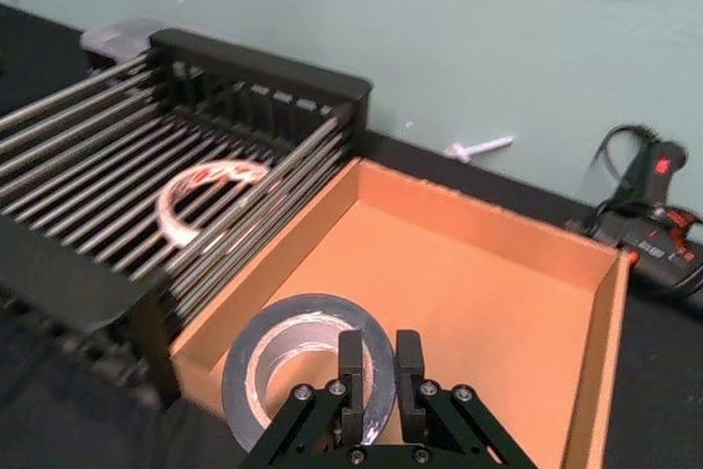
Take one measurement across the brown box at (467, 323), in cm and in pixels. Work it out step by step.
True size: about 21.0 cm
Endpoints: (237, 275), (616, 354)
Size in the image = sqrt((616 - 237)^2 + (354 - 275)^2) = 387 px
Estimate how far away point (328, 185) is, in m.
0.358
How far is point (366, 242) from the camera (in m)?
0.371
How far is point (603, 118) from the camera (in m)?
0.386
